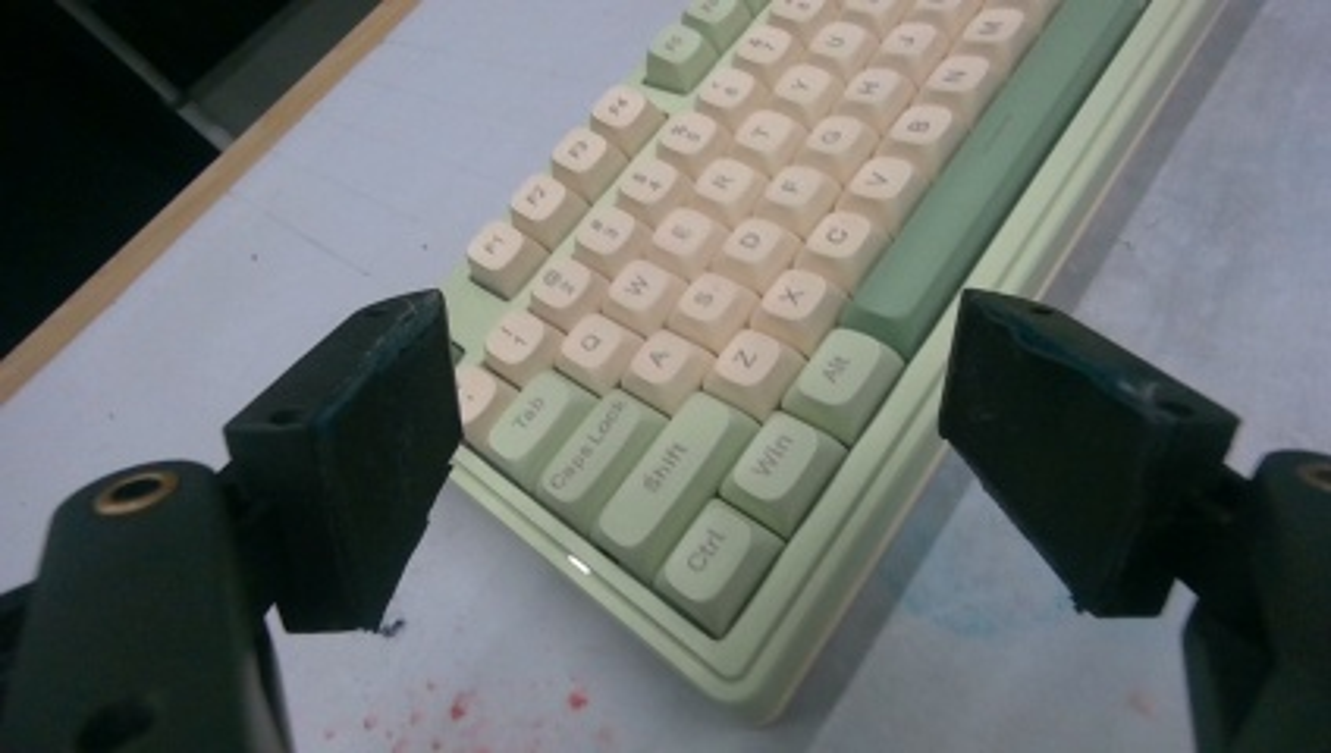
Answer down or up: on screen, which way is the Ctrl key from the keyboard located at x=849, y=158?
=> down
In the camera's frame, what displacement brings the green space bar located at x=908, y=290 to where the Ctrl key located at x=717, y=563 is? Give left/right, up/down and forward/back. Give it in cm. A rough figure will do.
=> 4 to the left; 5 down; 2 back
Is the width of the Ctrl key small enough for fingers that open to 3 cm?
=> Yes
